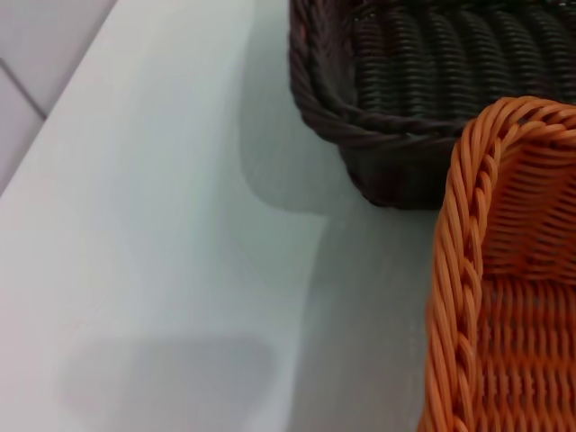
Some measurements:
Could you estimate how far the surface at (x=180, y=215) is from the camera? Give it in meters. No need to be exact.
Approximately 0.41 m.

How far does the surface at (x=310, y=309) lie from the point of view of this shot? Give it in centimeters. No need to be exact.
37 cm, roughly.

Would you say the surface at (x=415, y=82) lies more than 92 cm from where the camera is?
no

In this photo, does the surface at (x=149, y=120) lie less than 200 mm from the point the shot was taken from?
no

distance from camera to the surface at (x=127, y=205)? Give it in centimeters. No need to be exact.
The surface at (x=127, y=205) sits about 42 cm away.

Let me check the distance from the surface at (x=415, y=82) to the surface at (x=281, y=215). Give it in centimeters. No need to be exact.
About 16 cm, straight-line.

